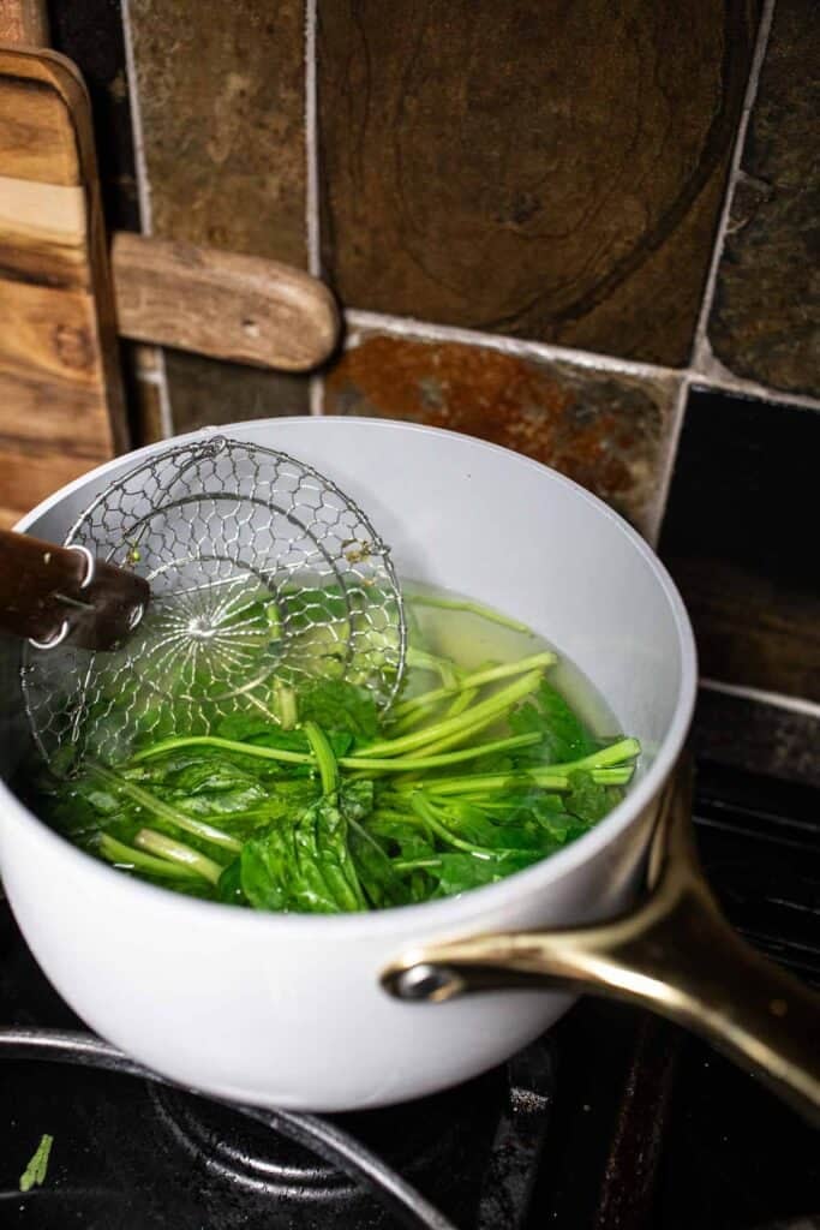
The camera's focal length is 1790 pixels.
How far does the brown stone tile near 519,408 extend at its longest? Give it in metres. Digits only. 0.12
Length of the straight line joining the spider strainer basket near 221,605 and the brown stone tile near 519,408? Give it in metres. Digits only. 0.13
Let's figure out how wide the spider strainer basket is. Give it in metres. Digits only. 0.13
What's the distance to the brown stone tile near 519,408 from the camera position? Give it in metres. Digits only. 0.64
how far away is the spider strainer basket from the camera in this shot
Give it in metres. Digits only. 0.60
